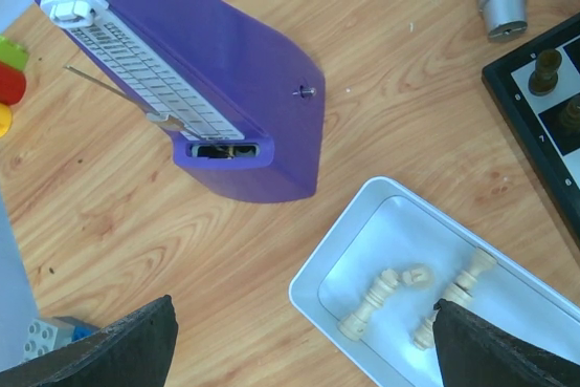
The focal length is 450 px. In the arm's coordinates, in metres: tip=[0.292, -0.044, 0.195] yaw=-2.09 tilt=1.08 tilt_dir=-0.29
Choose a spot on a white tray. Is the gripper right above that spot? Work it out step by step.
White tray: pixel (391, 231)
Where the gripper would land: (404, 316)
Offset right in the image ≈ -0.008 m
Offset up in the image ≈ 0.060 m
Image right, in the arm's axes = (cos(yaw), sin(yaw)) = (cos(-2.09), sin(-2.09)) = (-0.496, -0.868)
Image up, in the arm's axes = (-sin(yaw), cos(yaw)) = (0.868, -0.496)
Move = offset right × image right + offset up × image up = -0.008 × (-0.496, -0.868) + 0.060 × (0.868, -0.496) = (0.056, -0.023) m
Goal = tip + move = (0.292, -0.044) + (0.056, -0.023) = (0.348, -0.067) m
Distance to move = √(0.056² + (-0.023)²) = 0.061 m
Lined up (within 0.02 m)? 0.061 ≥ 0.02, so no
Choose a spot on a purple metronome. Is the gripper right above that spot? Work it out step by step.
Purple metronome: pixel (221, 81)
Where the gripper would land: (404, 316)
Offset right in the image ≈ -0.074 m
Offset up in the image ≈ 0.124 m
Image right, in the arm's axes = (cos(yaw), sin(yaw)) = (cos(-2.09), sin(-2.09)) = (-0.496, -0.868)
Image up, in the arm's axes = (-sin(yaw), cos(yaw)) = (0.868, -0.496)
Move = offset right × image right + offset up × image up = -0.074 × (-0.496, -0.868) + 0.124 × (0.868, -0.496) = (0.144, 0.003) m
Goal = tip + move = (0.292, -0.044) + (0.144, 0.003) = (0.436, -0.041) m
Distance to move = √(0.144² + 0.003²) = 0.144 m
Lined up (within 0.02 m)? 0.144 ≥ 0.02, so no
